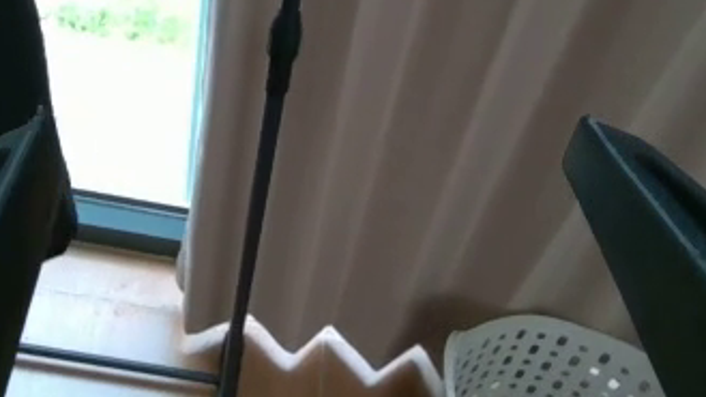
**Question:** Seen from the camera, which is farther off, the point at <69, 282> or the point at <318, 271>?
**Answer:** The point at <69, 282>.

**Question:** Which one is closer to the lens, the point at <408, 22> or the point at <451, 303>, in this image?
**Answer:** The point at <408, 22>.

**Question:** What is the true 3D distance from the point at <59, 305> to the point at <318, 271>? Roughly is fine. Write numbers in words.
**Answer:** Fifty-five centimetres.

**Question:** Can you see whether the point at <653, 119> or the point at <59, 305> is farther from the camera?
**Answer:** The point at <59, 305>.

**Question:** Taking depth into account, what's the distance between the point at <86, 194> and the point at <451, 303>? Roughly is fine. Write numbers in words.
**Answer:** Eighty-four centimetres.

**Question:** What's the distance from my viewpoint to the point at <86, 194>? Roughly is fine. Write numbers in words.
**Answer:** One hundred fifty centimetres.

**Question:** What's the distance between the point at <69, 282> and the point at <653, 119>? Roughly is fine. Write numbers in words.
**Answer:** One hundred nine centimetres.

